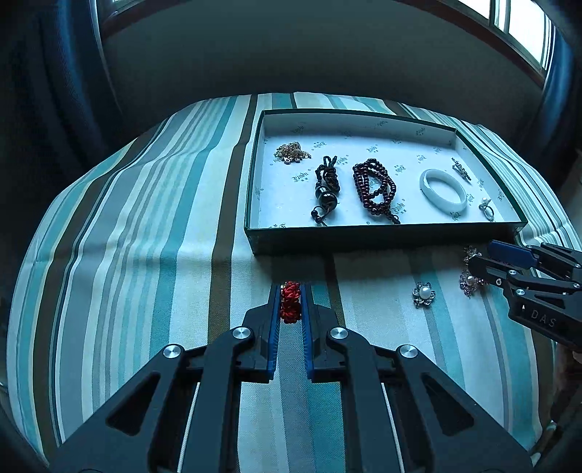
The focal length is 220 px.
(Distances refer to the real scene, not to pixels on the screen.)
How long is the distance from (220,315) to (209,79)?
2.422 ft

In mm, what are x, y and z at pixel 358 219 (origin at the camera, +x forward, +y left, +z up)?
(200, -62, 15)

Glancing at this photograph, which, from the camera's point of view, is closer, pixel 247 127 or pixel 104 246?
pixel 104 246

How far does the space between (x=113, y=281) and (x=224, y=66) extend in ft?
2.279

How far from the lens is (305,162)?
9.89 inches

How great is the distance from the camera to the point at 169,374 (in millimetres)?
50

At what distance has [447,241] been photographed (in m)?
0.175

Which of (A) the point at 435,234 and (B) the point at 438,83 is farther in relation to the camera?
(B) the point at 438,83

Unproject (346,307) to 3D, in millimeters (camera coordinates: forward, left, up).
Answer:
(154, -41, -53)

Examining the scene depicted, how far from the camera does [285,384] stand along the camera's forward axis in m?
0.123

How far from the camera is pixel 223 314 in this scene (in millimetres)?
151

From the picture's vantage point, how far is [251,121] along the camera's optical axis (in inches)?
14.11

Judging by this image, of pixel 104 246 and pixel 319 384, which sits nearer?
pixel 319 384

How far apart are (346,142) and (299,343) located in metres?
0.254

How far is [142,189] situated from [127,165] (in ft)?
0.415

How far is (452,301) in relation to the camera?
15.0cm

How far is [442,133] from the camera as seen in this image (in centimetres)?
28.5

